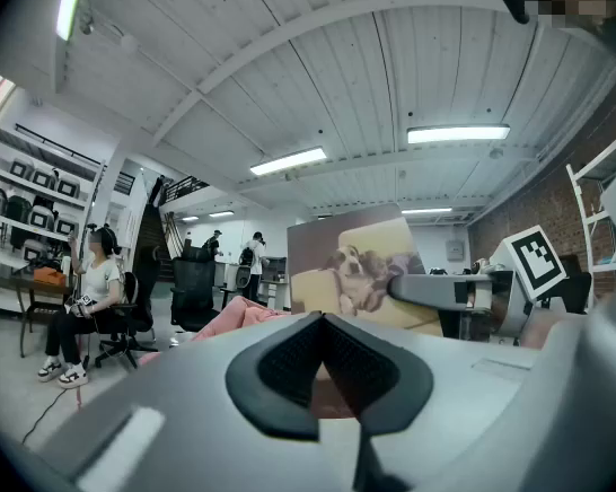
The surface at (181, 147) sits 2.43 metres from the camera.
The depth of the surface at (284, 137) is 2.25 metres.
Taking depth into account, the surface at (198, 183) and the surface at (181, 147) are 2.27 metres apart.
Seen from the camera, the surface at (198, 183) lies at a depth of 4.47 metres.
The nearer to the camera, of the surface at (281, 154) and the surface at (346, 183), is the surface at (281, 154).
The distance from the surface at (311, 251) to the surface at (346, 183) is 3.64 metres.
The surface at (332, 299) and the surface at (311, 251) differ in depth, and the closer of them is the surface at (332, 299).
